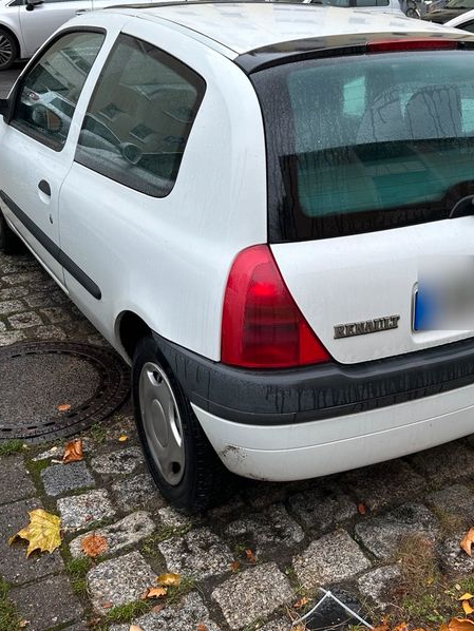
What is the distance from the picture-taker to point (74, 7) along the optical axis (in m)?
13.5

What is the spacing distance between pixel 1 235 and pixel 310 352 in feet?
11.5

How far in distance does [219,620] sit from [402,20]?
236 centimetres

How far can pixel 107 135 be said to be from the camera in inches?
119

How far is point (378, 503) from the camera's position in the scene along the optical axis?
9.36 ft

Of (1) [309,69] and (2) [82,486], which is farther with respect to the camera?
(2) [82,486]

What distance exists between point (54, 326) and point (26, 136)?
41.7 inches

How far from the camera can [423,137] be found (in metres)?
2.36

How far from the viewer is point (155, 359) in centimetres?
265

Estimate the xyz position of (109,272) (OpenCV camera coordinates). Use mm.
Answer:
(-494, -169, 2893)

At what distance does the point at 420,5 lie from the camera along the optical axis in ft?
72.1

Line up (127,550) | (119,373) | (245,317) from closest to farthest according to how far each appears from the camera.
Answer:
(245,317) < (127,550) < (119,373)

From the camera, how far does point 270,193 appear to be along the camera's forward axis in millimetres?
2144

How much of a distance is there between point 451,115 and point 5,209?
3.10 meters

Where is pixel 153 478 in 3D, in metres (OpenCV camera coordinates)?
(-0.32, 0.63, 2.94)

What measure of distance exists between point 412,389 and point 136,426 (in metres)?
1.25

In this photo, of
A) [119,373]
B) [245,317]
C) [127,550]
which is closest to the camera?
[245,317]

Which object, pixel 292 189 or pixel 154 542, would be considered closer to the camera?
pixel 292 189

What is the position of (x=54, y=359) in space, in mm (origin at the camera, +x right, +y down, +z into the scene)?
(-938, 221, 3883)

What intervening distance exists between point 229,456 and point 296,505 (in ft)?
1.98

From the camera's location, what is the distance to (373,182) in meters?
2.25

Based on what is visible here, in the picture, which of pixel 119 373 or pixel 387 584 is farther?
pixel 119 373

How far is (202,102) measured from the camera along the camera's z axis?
2.37m
